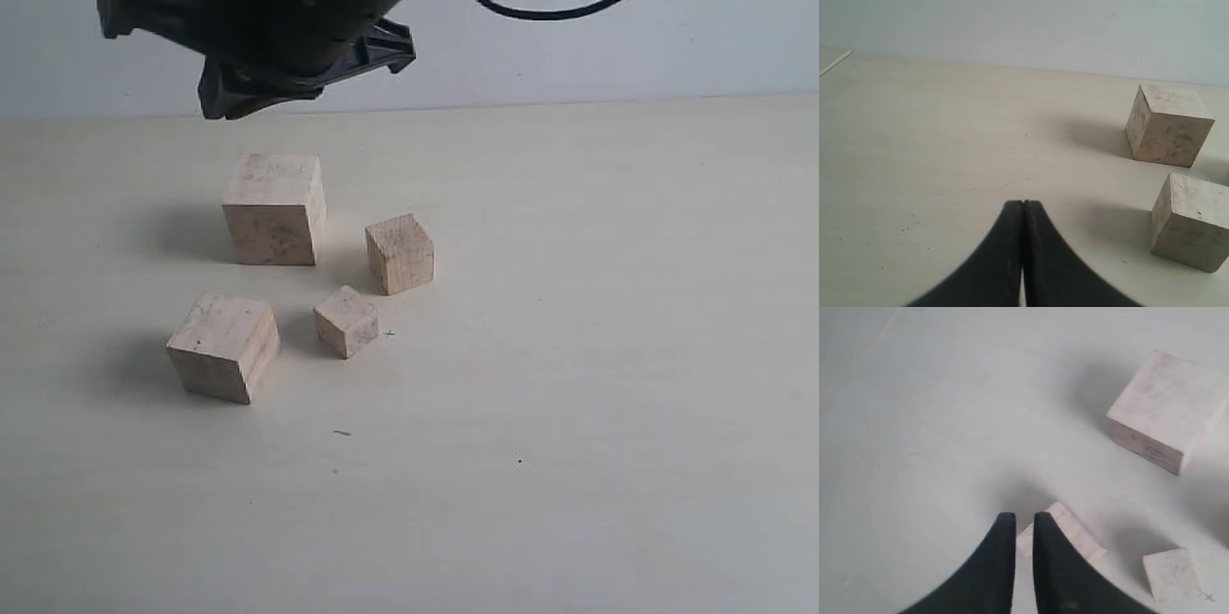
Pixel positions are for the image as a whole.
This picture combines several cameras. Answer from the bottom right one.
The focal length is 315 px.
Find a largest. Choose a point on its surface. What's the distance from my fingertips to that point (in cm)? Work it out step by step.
Where the fingertips would meet: pixel (1021, 532), depth ≈ 12.0 cm
Largest: pixel (1168, 419), depth ≈ 28.3 cm
Forward = object depth − fingertip depth = 28.3 − 12.0 = 16.3 cm
Right of the fingertips ≈ 13.0 cm
Down from the fingertips ≈ -5.8 cm
Total distance = √(forward² + right² + down²) = √(16.3² + 13.0² + (-5.8)²) = 21.6 cm
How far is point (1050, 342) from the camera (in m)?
0.444
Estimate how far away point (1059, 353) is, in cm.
43.3
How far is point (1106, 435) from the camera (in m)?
0.372
